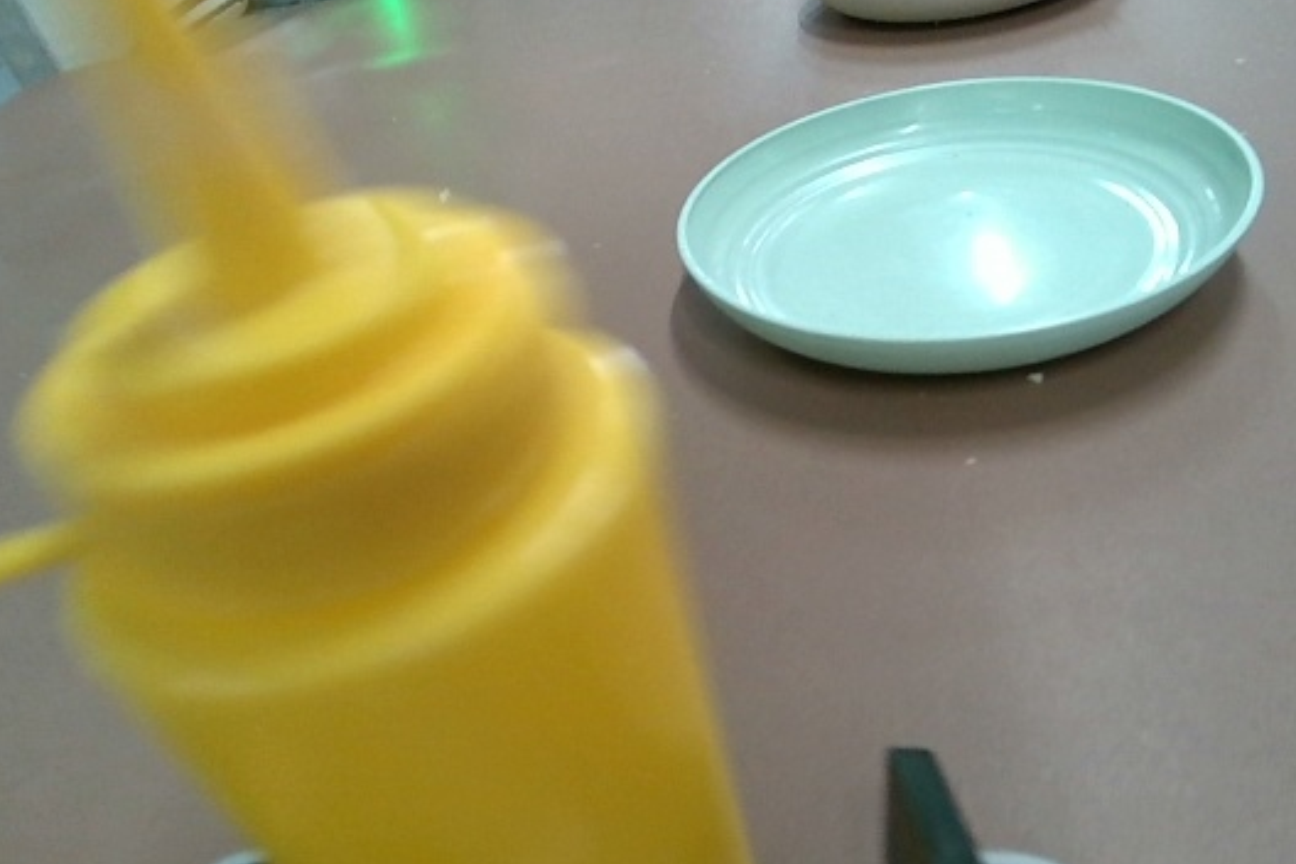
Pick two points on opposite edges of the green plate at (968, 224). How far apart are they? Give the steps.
Real span ≈ 19.1 cm
Edges: (682, 252), (1259, 199)
Apparent span = √((1259 − 682)² + (252 − 199)²) = 579 px
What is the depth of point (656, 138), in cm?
49.9
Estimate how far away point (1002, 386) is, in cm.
28.7
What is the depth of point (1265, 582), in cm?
21.6
